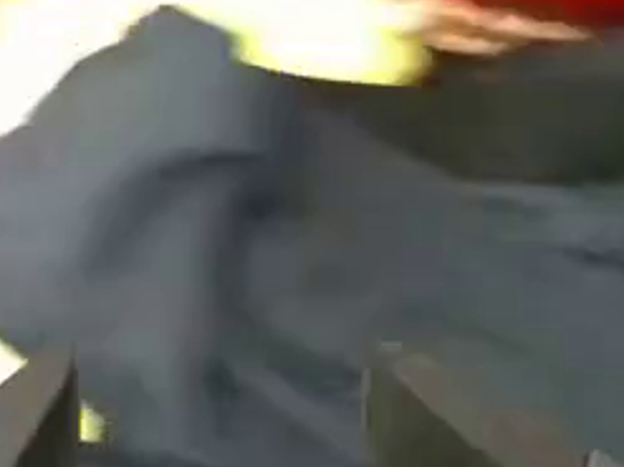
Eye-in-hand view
Query: Which sits further from the lens, the surface at (130,66) or the surface at (435,455)?
Result: The surface at (130,66).
Query: i need the depth for the surface at (509,23)
Roughly is fine.
Result: 47 cm.
Query: Given the surface at (6,44) and the surface at (180,410), return the one closer to the camera.
Result: The surface at (180,410).
Query: How far apart, point to point, are the surface at (509,23) and the surface at (6,44)? Roughly is fine.
Result: 34 cm.
Query: Range to the surface at (274,218)? Roughly is fine.
Result: 33 cm.
Query: For this image, determine the depth of the surface at (178,107). Roughly is fine.
Result: 32 cm.
